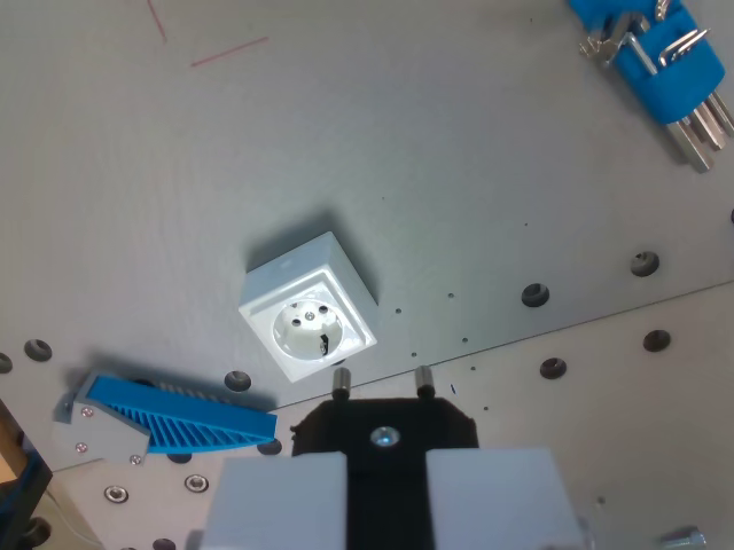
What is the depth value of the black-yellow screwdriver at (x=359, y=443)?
No black-yellow screwdriver in view, so I can't say.
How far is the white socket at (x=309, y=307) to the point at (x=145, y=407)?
about 5.4 inches
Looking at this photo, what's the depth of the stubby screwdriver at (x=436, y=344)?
I don't see a stubby screwdriver.
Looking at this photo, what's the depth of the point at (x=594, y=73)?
about 15.2 inches
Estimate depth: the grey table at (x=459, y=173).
about 16.2 inches
